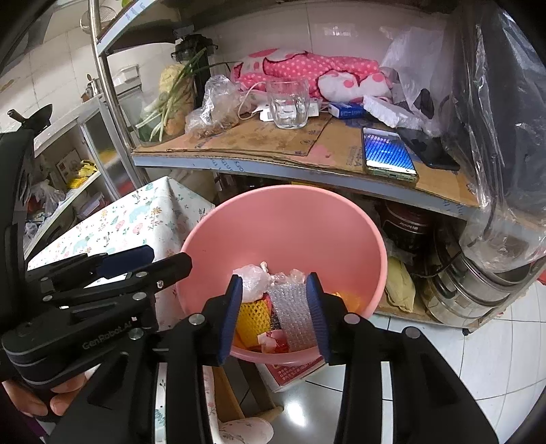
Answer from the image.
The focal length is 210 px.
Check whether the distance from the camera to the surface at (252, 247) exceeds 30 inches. No.
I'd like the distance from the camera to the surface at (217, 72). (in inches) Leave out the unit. 20.4
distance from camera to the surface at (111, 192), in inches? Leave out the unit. 32.7
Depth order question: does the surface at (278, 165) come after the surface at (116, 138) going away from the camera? No.
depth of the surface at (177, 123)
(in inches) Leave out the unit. 18.0
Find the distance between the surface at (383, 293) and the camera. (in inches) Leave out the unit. 20.1
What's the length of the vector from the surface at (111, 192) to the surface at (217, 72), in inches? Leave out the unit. 31.0
